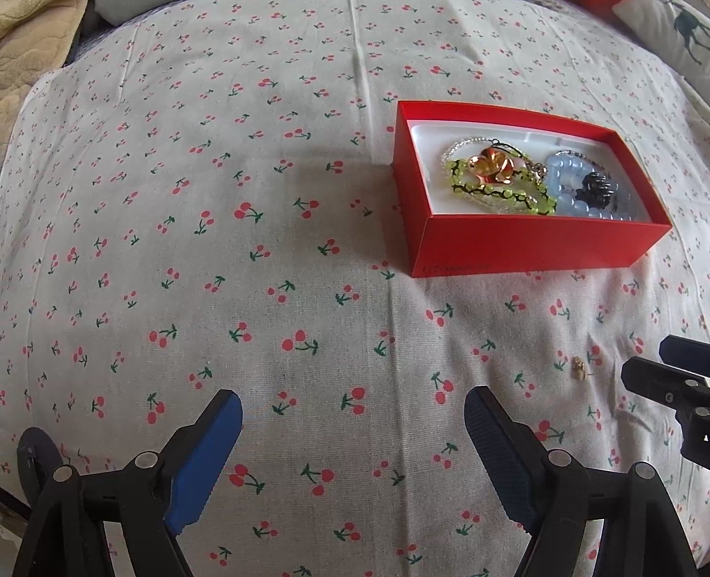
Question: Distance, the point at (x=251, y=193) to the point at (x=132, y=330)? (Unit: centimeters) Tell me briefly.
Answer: Straight line: 12 centimeters.

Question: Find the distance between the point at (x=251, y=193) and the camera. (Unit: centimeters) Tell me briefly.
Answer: 20 centimeters or so.

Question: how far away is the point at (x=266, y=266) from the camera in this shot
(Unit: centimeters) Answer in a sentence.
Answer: It's 18 centimeters away.

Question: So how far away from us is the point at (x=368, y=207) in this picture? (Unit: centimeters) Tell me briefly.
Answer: 20 centimeters.

